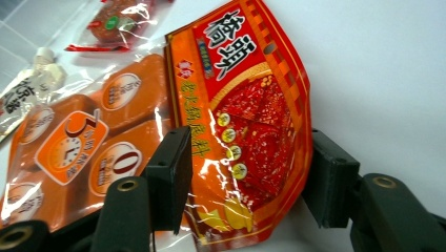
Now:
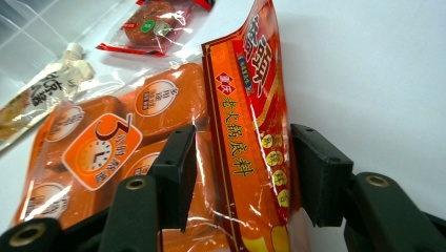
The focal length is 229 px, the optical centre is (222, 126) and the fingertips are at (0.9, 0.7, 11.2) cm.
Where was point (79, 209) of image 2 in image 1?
[52, 204]
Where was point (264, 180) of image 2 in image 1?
[219, 156]
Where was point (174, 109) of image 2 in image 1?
[137, 100]
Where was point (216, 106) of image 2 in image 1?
[175, 92]
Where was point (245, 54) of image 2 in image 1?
[207, 39]
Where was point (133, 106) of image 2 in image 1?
[99, 102]
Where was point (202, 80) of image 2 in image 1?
[163, 69]
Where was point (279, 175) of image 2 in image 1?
[234, 151]
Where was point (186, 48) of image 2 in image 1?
[151, 41]
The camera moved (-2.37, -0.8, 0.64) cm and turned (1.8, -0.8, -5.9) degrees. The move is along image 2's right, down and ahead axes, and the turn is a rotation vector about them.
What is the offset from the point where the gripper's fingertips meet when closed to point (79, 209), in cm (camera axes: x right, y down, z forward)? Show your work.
Match in image 1: (52, 204)
Lens distortion: small
With the camera's turn undone = (52, 204) rotated by (-1.8, 0.8, 5.9) degrees = (48, 193)
Parallax in x = 48 - 79 = -31 px
Pixels from centre = 48 - 222 = -174 px
Depth = (focal length * move right - pixels from centre * move ahead) / parallax = (229 * (-2.37) - (-174) * 0.64) / (-31) = (-542.73 - (-111.36)) / (-31) = -431.37 / (-31) = 13.9 cm
Right of the camera = (x - centre x) * depth / focal length = (79 - 222) * 13.9 / 229 = -8.7 cm
Down from the camera = (y - centre y) * depth / focal length = (209 - 126) * 13.9 / 229 = 5.0 cm
Offset = (right, down, depth) - fingertips = (-8.7, 5.0, 13.9) - (0.9, 0.7, 11.2) = (-9.6, 4.3, 2.7) cm
Between the fingers? no
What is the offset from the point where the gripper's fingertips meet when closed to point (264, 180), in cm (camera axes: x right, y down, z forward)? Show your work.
Match in image 1: (219, 156)
Lens distortion: small
With the camera's turn undone = (219, 156) rotated by (-1.8, 0.8, 5.9) degrees = (219, 163)
Parallax in x = 219 - 264 = -45 px
Pixels from centre = 219 - 222 = -3 px
Depth = (focal length * move right - pixels from centre * move ahead) / parallax = (229 * (-2.37) - (-3) * 0.64) / (-45) = (-542.73 - (-1.92)) / (-45) = -540.81 / (-45) = 12.0 cm
Right of the camera = (x - centre x) * depth / focal length = (264 - 222) * 12.0 / 229 = 2.2 cm
Down from the camera = (y - centre y) * depth / focal length = (180 - 126) * 12.0 / 229 = 2.8 cm
Offset = (right, down, depth) - fingertips = (2.2, 2.8, 12.0) - (0.9, 0.7, 11.2) = (1.3, 2.1, 0.8) cm
Between the fingers? no
